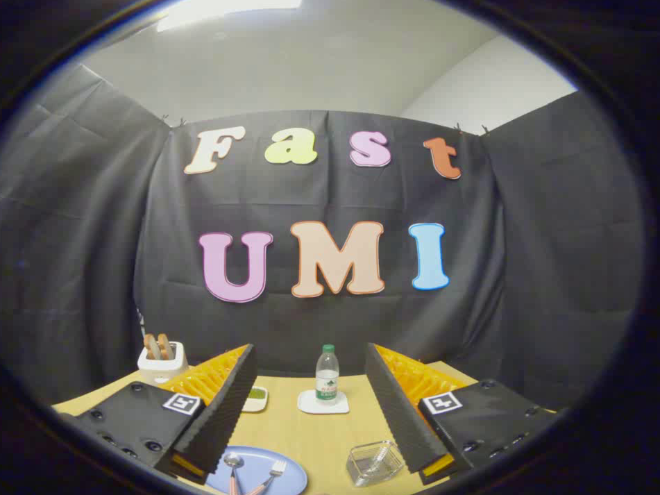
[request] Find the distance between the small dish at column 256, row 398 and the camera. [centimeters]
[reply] 48.7 cm.
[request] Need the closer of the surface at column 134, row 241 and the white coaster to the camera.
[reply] The white coaster.
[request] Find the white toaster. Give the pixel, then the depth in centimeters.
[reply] column 162, row 366, 35.8 cm
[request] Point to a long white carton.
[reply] No long white carton in this image.
